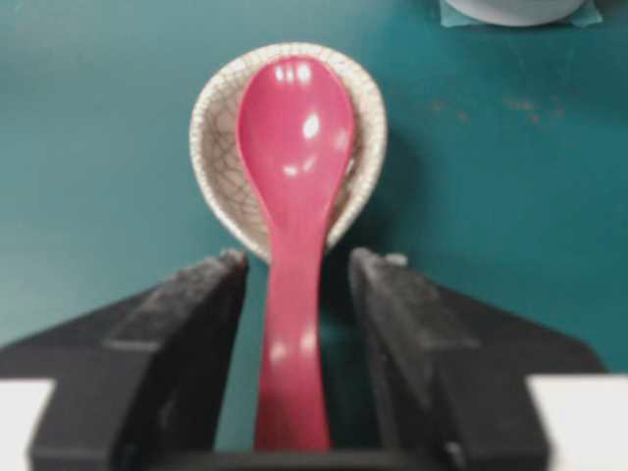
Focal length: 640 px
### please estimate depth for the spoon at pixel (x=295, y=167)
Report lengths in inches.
7.9 in

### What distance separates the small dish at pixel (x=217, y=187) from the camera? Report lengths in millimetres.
201 mm

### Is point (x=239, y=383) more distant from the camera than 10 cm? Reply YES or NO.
YES

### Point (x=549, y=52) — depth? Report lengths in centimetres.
25.6 cm

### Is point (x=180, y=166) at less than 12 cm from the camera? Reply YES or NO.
NO

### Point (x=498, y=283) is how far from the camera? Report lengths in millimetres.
198 mm

